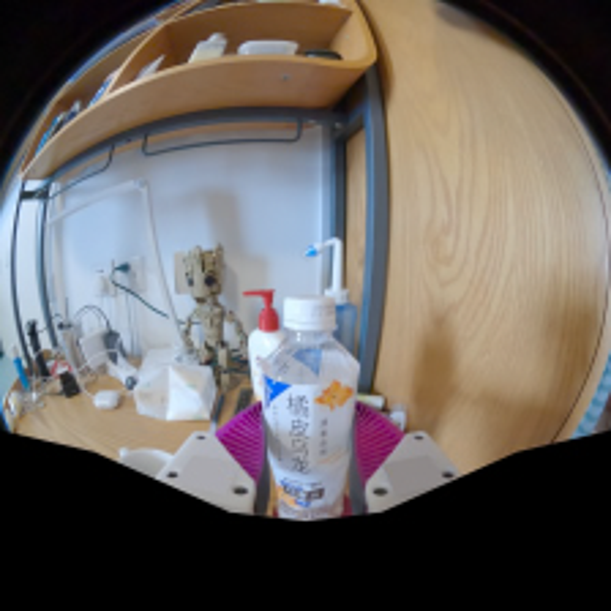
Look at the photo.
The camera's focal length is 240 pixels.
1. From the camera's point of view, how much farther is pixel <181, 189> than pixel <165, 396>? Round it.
11cm.
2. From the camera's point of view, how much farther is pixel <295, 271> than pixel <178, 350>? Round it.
9cm.
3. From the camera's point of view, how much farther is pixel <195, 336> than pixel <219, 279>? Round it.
13cm.
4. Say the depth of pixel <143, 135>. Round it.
25cm.
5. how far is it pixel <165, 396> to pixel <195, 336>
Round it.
19cm.
